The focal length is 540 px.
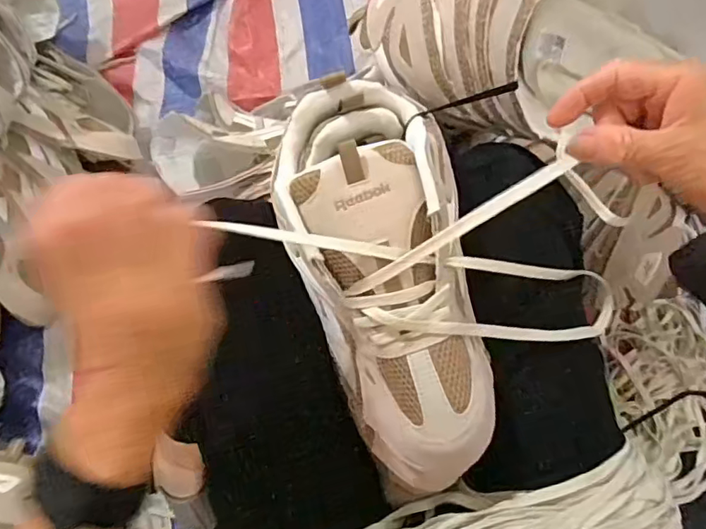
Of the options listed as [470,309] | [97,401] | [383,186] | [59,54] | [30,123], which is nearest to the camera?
[97,401]

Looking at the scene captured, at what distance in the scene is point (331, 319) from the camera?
1.209ft

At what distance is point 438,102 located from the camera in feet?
1.356

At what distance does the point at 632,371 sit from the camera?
2.243 ft

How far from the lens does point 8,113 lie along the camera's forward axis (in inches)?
25.68

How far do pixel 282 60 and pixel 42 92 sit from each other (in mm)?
343

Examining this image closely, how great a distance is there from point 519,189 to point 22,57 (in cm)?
64.0

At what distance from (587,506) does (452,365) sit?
14.5cm

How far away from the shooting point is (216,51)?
835 millimetres

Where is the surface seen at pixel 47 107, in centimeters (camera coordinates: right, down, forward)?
(-39.7, -20.4, 69.7)

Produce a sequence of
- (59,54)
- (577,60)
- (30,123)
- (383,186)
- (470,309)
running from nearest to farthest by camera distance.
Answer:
1. (383,186)
2. (470,309)
3. (577,60)
4. (30,123)
5. (59,54)

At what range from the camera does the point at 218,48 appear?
2.751 ft

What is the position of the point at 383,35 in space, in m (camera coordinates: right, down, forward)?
(0.024, -0.181, 0.424)

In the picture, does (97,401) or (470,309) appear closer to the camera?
(97,401)

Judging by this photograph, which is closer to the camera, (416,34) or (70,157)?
(416,34)

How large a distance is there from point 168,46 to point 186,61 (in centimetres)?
4.3

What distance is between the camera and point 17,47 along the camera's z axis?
0.654 metres

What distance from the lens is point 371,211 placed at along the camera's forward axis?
317mm

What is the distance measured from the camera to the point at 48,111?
695 millimetres

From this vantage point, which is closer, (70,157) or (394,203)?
(394,203)

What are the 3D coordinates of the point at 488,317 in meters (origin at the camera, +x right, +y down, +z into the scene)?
(0.176, 0.069, 0.700)

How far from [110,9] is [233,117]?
361 millimetres

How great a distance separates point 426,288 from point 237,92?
60.0 centimetres
